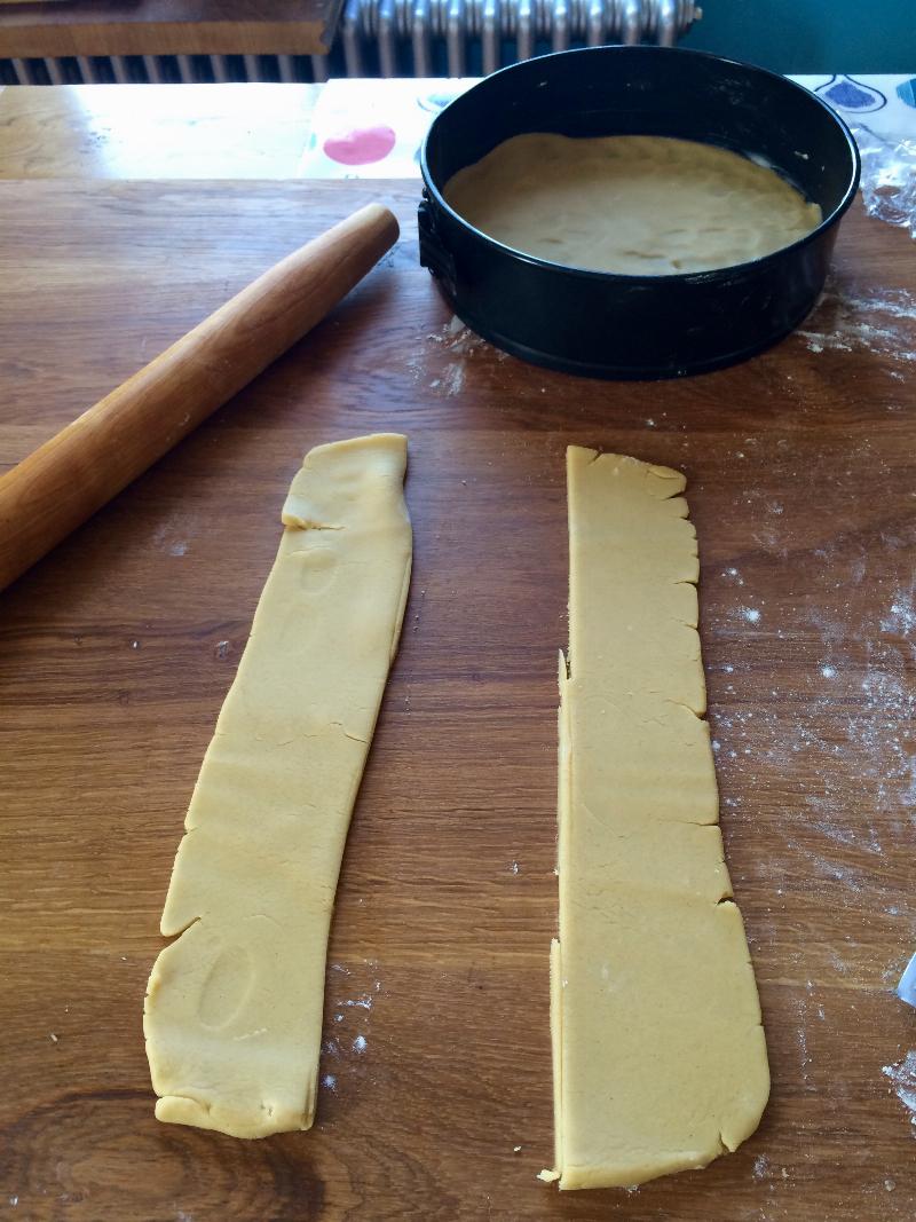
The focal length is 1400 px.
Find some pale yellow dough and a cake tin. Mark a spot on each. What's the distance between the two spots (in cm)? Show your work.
Pale yellow dough: pixel (641, 856), depth ≈ 63.0 cm
Cake tin: pixel (614, 299), depth ≈ 76.8 cm
Offset across the image ≈ 28.0 cm
Depth offset = 76.8 - 63.0 = 13.8 cm
Distance = √(offset across the image² + depth offset²) = √(28.0² + 13.8²) = 31.2 cm
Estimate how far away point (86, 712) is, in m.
0.69
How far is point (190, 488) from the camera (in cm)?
78.1
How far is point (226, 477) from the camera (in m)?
0.79
